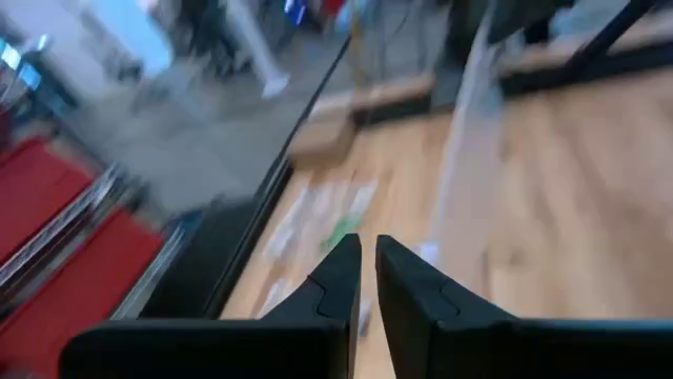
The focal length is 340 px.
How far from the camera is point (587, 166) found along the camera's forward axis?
43.1cm

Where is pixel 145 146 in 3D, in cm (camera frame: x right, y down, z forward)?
(-212.1, -50.2, 371.1)

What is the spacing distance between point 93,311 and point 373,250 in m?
1.086

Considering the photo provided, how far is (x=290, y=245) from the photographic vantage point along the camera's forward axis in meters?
0.535

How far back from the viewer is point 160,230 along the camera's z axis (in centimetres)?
130.8

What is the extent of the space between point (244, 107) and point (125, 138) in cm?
190.8

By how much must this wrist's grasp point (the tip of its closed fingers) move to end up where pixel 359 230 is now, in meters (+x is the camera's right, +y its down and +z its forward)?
(0.019, 0.036, 0.394)

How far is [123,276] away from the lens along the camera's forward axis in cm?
117.3

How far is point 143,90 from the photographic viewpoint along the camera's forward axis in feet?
15.572

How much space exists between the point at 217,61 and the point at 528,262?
4.450 m

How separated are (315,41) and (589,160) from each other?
3939 mm

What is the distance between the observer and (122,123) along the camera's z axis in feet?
15.045

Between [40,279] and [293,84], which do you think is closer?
[40,279]

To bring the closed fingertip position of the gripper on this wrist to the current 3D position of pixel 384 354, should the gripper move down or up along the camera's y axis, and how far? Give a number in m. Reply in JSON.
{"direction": "down", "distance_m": 0.150}

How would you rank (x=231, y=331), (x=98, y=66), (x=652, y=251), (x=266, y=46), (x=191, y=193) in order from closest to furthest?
1. (x=231, y=331)
2. (x=652, y=251)
3. (x=191, y=193)
4. (x=266, y=46)
5. (x=98, y=66)

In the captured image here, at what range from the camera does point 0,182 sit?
3.021 feet

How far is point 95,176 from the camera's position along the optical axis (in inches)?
42.40

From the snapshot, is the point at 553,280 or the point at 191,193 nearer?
the point at 553,280

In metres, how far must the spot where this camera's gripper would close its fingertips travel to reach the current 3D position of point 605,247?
0.359

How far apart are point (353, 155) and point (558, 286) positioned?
0.408 meters

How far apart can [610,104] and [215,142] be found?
294.1 cm

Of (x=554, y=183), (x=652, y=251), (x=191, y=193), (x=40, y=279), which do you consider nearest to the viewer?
(x=652, y=251)

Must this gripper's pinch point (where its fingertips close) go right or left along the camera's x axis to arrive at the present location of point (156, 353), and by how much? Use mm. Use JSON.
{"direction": "left", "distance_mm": 29}

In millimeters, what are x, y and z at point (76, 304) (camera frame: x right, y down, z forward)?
(-826, 352, 1059)

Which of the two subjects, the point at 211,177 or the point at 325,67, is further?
the point at 325,67

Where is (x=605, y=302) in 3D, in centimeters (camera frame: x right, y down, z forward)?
(24.7, 10.2, 31.2)

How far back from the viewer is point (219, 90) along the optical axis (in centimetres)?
425.9
